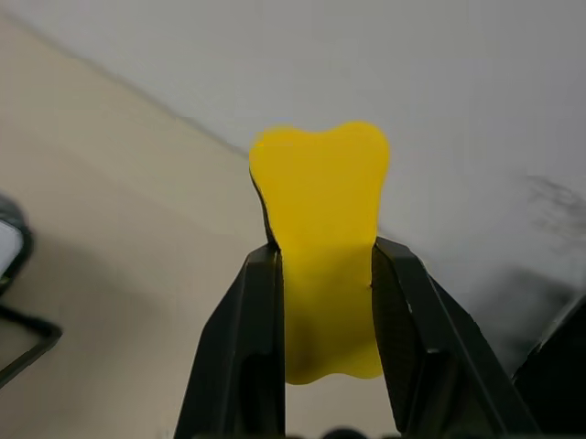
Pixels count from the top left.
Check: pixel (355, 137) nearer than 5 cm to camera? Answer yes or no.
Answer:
No
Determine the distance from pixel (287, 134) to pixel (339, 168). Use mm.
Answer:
16 mm
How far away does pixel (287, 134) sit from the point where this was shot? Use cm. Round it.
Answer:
9 cm
